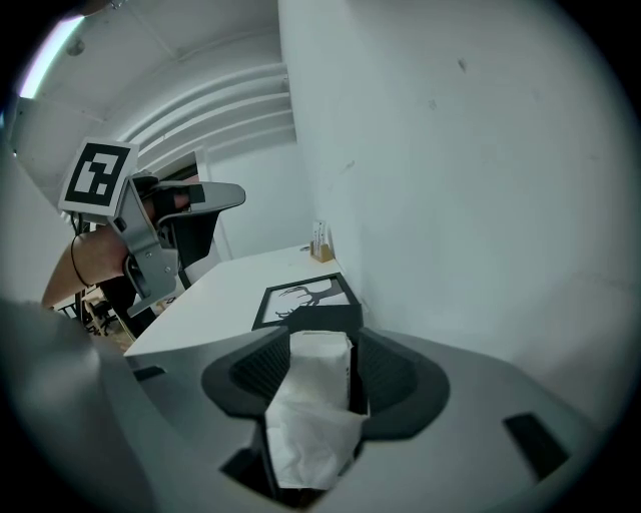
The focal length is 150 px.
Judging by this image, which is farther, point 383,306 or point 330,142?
point 330,142

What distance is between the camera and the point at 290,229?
134.8cm

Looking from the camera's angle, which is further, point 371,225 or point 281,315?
point 281,315

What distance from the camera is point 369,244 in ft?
0.720

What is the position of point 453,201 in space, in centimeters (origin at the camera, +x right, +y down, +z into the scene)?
(7.7, -3.0, 7.1)

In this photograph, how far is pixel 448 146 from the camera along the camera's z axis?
0.198 ft

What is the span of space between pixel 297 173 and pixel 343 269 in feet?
3.792

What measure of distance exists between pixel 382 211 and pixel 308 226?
49.22 inches

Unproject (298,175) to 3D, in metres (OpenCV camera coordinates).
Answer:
(-0.220, -0.694, 1.267)

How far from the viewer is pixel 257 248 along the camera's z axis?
1.315 m

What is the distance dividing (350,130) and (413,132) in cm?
12.9

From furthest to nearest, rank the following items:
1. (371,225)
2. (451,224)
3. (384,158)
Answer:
(371,225)
(384,158)
(451,224)

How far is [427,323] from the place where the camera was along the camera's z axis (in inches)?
4.54

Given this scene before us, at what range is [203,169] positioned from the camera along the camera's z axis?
1045 millimetres

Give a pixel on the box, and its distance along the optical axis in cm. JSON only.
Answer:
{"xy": [326, 319], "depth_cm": 23.7}

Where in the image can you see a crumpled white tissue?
(310, 421)

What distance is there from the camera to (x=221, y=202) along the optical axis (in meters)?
0.147

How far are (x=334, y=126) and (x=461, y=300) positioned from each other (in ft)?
1.013

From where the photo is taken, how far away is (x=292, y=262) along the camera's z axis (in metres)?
0.581
